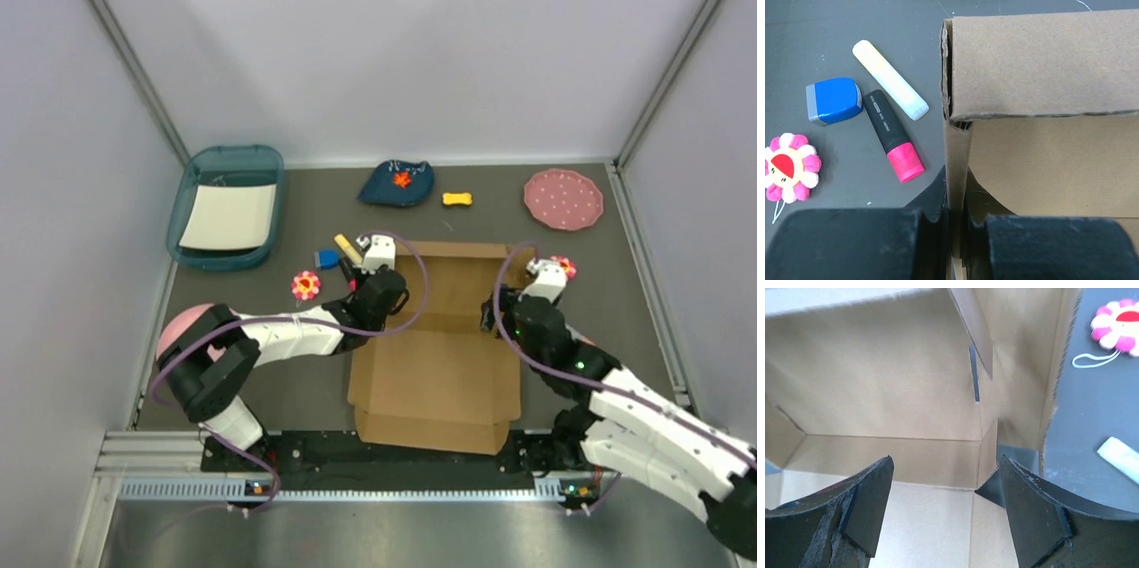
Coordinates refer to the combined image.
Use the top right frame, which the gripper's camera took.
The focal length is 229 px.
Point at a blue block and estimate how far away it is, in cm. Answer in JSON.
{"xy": [834, 101], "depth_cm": 23.7}
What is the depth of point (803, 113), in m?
0.257
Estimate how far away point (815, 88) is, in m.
0.240
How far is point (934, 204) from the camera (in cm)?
8.4
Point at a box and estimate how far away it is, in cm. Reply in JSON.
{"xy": [1045, 63], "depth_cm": 7.0}
